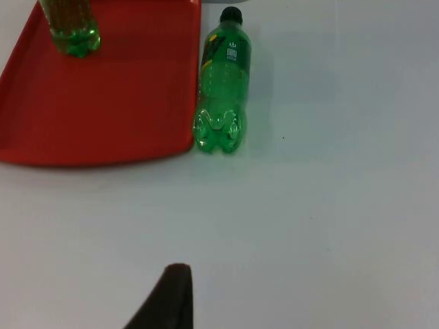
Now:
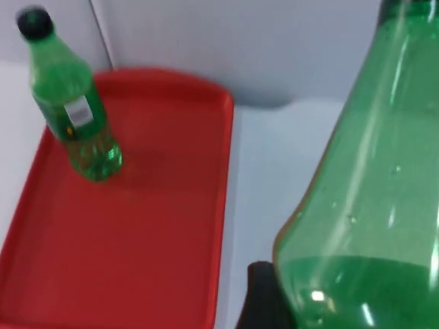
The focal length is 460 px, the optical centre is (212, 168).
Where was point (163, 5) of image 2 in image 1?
out of view
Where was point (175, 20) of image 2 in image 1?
out of view
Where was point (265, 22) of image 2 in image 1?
out of view
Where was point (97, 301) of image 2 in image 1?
[82, 137]
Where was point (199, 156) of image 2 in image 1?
[171, 36]
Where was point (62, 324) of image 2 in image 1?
[49, 154]
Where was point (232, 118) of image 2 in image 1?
[200, 7]
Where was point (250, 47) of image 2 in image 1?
out of view
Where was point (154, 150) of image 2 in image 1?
[130, 34]
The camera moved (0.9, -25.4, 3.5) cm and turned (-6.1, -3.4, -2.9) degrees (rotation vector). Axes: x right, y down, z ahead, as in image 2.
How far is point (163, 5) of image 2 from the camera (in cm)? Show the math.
Match in image 1: out of view, so can't triangulate
Depth by eye ≈ 56.9 cm
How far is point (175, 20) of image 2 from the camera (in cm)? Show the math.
Match in image 1: out of view, so can't triangulate
Depth by eye ≈ 58.5 cm
